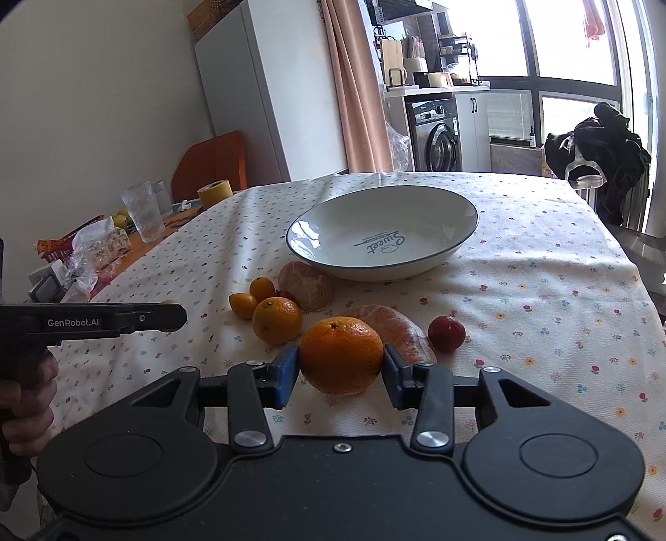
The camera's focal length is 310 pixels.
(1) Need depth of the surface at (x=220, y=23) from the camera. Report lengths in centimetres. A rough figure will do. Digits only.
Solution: 92
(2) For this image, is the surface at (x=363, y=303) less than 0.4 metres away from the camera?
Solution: Yes.
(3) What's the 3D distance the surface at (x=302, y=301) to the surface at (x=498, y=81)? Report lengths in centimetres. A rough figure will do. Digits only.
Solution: 294
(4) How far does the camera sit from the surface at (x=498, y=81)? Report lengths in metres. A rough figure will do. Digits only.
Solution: 2.13
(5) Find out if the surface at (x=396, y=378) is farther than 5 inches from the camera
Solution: No.
